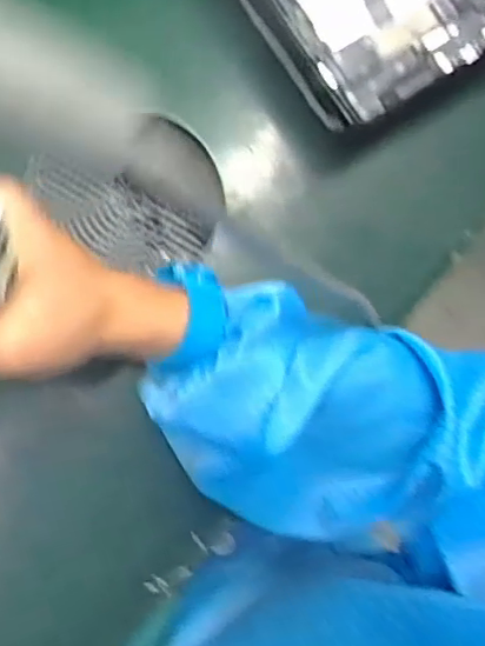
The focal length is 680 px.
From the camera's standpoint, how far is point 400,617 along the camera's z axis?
35.3cm

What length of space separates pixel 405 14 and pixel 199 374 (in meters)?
0.23

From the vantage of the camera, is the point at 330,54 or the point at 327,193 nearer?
the point at 330,54

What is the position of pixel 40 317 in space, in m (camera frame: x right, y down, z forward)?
(-0.078, -0.002, 0.256)

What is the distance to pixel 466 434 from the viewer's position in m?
0.35

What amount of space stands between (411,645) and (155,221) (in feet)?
0.81

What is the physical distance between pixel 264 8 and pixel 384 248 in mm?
155

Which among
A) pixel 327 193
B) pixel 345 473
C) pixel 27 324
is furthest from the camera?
pixel 327 193

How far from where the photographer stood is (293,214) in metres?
0.42

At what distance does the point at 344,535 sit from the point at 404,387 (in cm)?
9.2

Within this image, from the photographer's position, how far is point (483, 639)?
31.1 cm

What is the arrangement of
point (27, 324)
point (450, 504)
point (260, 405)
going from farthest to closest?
point (450, 504), point (260, 405), point (27, 324)

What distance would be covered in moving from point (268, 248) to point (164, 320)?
0.15 meters

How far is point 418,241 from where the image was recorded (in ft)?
1.33

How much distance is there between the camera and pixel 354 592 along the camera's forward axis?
0.39 meters

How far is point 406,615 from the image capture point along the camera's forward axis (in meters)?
0.35

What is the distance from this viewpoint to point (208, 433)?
12.24 inches

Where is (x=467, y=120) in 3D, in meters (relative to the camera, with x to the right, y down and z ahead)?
(0.135, -0.124, 0.426)

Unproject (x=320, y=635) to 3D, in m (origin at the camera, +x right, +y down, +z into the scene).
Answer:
(0.038, 0.160, 0.379)

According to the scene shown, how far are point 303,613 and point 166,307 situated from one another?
0.21m

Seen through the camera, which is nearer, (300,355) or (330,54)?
(300,355)

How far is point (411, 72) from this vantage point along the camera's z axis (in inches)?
14.57

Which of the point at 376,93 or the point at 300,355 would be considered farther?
the point at 376,93
